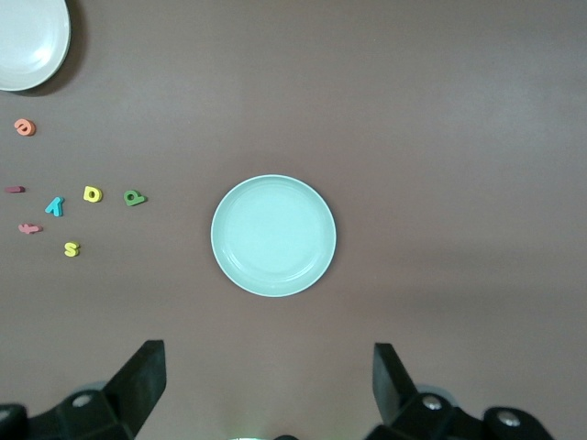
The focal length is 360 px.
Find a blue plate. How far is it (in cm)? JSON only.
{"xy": [273, 231], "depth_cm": 58.3}
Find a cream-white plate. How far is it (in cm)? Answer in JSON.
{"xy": [35, 27], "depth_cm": 53.7}
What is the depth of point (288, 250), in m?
0.588
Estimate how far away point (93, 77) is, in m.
0.553
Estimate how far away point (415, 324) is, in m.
0.608
